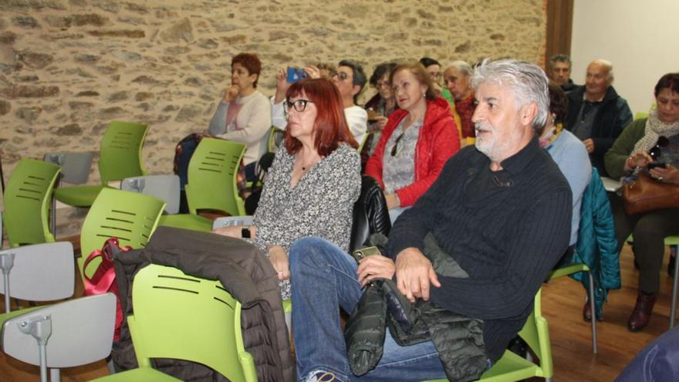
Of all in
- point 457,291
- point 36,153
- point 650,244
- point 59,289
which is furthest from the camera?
point 36,153

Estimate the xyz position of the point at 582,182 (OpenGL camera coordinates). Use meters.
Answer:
(1.03, 0.04, -2.89)

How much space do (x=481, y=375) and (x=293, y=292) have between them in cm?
60

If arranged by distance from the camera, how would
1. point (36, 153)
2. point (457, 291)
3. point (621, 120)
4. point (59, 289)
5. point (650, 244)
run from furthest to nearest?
point (36, 153) → point (621, 120) → point (650, 244) → point (59, 289) → point (457, 291)

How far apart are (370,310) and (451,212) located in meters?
0.48

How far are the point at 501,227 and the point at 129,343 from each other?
3.90ft

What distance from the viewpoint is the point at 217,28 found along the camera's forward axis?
6273mm

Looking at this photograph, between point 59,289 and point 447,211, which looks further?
point 59,289

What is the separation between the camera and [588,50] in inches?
339

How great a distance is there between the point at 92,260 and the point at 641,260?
268 centimetres

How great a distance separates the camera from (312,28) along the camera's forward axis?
6898 mm

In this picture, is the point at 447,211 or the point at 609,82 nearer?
the point at 447,211

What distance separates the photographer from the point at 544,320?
78.0 inches

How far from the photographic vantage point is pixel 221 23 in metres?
6.29

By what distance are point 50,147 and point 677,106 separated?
15.1 ft

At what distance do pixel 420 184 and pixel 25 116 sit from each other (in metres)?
3.52

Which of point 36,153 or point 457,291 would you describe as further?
point 36,153

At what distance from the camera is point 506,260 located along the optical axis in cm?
191

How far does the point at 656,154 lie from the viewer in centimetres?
366

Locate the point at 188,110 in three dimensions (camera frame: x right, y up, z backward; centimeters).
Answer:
(-138, 73, -625)

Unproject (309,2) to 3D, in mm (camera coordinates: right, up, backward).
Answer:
(-304, 1880, -6812)

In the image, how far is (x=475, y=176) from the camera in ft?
7.16

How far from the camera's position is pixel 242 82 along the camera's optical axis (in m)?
5.53
